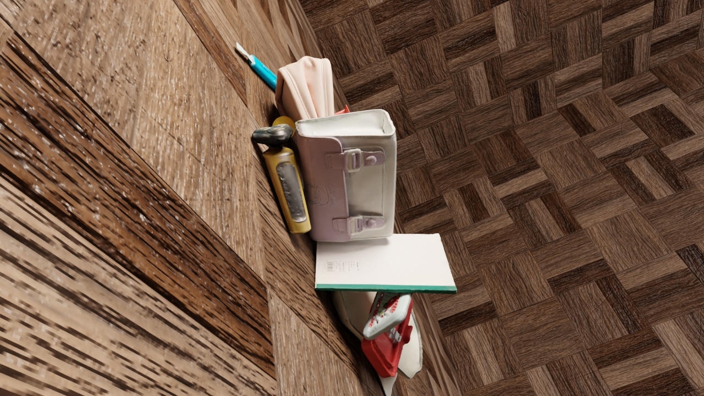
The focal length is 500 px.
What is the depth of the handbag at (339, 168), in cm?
78.3
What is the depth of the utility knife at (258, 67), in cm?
95.0
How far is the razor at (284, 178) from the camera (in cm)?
72.8
